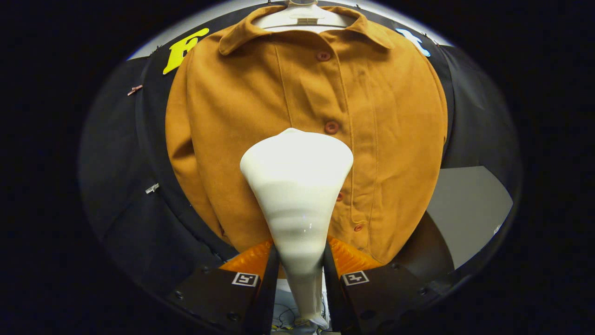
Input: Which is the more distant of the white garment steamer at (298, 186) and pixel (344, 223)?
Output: Pixel (344, 223)
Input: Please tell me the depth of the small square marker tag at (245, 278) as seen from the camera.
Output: Approximately 0.061 m
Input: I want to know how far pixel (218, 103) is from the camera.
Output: Approximately 0.135 m
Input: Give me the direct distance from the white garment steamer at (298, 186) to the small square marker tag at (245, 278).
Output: Approximately 0.085 m
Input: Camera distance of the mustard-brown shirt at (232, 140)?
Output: Approximately 0.155 m
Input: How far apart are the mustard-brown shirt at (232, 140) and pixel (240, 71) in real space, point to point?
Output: Approximately 0.095 m
